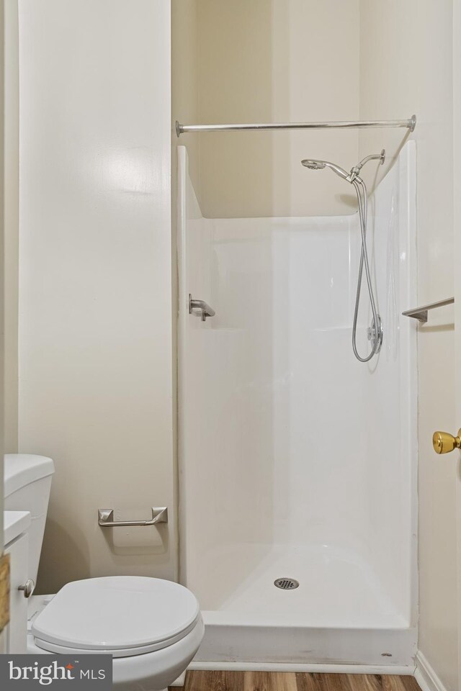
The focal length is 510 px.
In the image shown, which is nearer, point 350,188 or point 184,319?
point 184,319

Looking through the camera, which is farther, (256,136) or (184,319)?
(256,136)

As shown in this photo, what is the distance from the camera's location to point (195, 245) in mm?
2109

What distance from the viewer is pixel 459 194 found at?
98cm

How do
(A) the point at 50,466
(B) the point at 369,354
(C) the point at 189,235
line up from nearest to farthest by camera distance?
(A) the point at 50,466, (C) the point at 189,235, (B) the point at 369,354

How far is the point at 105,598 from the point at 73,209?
1.23 metres

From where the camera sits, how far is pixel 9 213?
1733 mm

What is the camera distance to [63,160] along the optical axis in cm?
175

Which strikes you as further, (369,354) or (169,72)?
(369,354)

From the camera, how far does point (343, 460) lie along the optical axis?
2.54 meters

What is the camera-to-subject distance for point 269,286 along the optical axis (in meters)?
2.60

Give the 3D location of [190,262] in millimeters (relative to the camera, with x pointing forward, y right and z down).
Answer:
(1961, -154, -320)

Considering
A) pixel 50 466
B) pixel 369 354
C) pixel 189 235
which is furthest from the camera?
pixel 369 354

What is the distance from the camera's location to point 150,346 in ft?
5.68

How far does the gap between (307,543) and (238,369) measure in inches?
36.6

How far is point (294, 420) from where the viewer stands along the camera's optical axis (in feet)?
8.48

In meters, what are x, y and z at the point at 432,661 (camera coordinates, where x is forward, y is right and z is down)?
(1.57, 0.62, 0.97)

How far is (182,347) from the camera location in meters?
1.80

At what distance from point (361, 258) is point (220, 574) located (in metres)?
1.54

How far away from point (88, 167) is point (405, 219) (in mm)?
1116

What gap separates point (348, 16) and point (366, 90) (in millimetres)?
508

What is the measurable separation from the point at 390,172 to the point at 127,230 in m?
1.06

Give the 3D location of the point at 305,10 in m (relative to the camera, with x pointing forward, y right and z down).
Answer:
(2.67, 0.39, -1.75)
